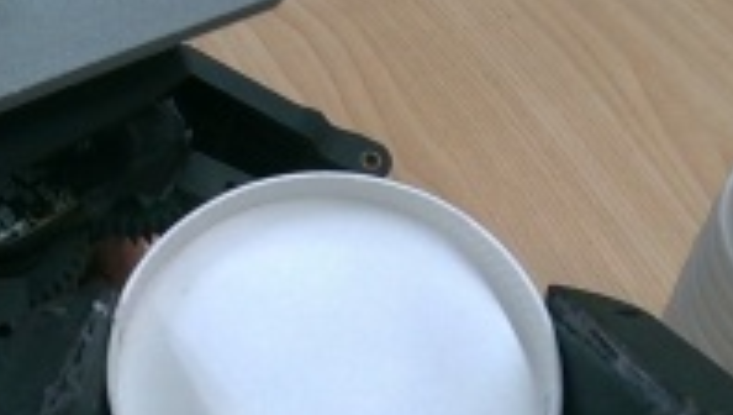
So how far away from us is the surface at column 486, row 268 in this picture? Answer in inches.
3.9
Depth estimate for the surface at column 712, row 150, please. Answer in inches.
13.1
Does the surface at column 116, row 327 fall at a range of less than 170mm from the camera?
Yes.
